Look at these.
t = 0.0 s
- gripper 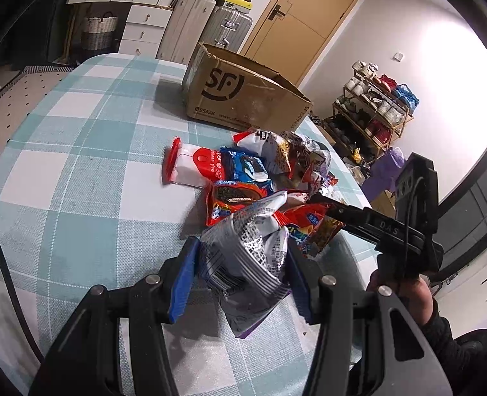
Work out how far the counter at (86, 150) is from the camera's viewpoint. 18.8 centimeters
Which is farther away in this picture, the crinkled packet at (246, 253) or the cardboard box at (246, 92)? The cardboard box
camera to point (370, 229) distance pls 17.3 centimeters
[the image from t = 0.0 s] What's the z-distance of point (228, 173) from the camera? 26.1 centimeters
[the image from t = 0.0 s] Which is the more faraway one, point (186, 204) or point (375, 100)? Point (375, 100)
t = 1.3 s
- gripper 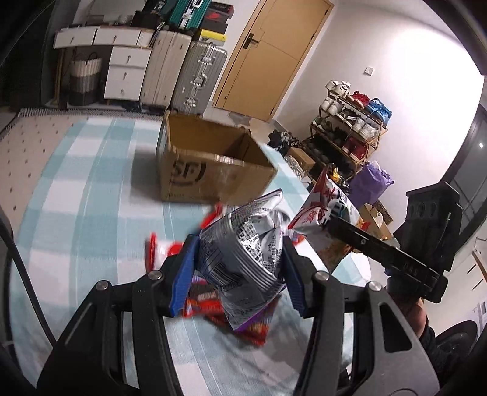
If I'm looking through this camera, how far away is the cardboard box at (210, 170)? 34.3 centimeters
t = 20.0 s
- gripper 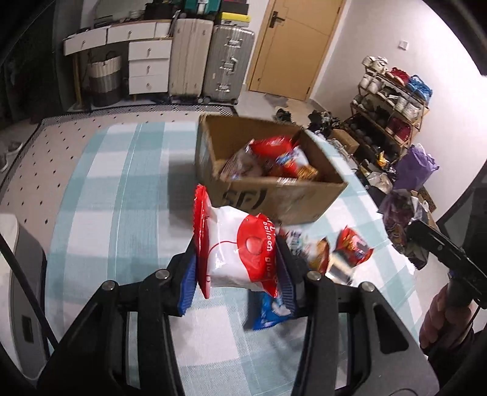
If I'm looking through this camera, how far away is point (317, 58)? 215.2 centimeters
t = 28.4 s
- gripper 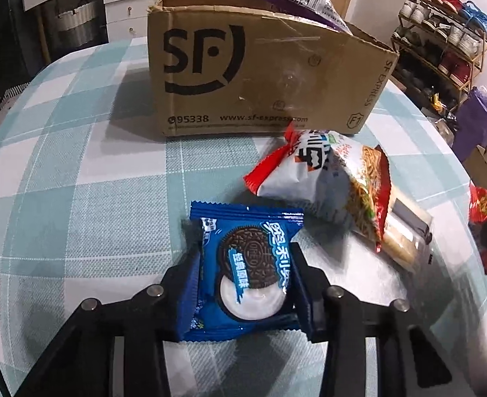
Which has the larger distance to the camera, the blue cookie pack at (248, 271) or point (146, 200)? Point (146, 200)
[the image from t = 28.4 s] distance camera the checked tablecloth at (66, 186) 16.1 centimeters
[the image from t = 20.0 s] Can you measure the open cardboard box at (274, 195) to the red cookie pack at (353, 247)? 20.0 centimeters
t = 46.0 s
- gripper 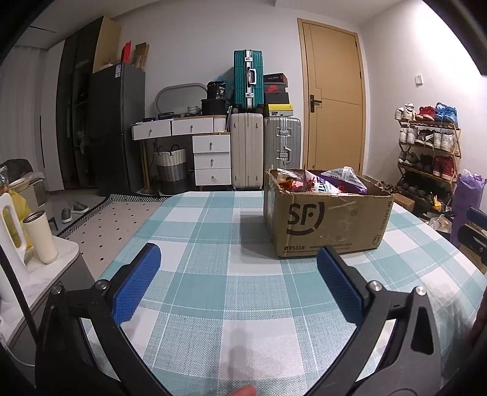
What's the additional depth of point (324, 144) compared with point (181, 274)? 224.5 centimeters
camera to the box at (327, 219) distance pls 27.3 centimeters
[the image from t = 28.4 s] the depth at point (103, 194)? 16.3 centimeters
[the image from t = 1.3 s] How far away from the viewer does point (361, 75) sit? 166.9 centimeters
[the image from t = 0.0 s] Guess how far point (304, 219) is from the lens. 20.5 centimeters
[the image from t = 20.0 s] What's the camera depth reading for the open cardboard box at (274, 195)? 27.0 centimeters
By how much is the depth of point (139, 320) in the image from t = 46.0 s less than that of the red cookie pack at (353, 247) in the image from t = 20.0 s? 12.8 centimeters
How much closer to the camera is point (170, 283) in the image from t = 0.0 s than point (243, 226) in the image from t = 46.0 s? 34.5 centimeters
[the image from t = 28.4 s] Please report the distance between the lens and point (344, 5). 183.8 centimeters
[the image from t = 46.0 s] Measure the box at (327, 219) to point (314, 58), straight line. 285.7 centimeters
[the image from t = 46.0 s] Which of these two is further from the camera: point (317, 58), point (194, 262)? Point (317, 58)
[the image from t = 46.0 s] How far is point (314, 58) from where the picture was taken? 207.2 centimeters
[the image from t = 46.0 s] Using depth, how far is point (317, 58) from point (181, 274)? 303.7 centimeters
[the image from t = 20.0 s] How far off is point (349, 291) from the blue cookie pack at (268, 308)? 18.2 centimeters
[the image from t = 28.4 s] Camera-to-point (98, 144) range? 19.1 centimeters
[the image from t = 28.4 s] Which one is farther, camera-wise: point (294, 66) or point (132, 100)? Point (132, 100)
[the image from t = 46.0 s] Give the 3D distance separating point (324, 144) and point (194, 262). 271.6 centimeters
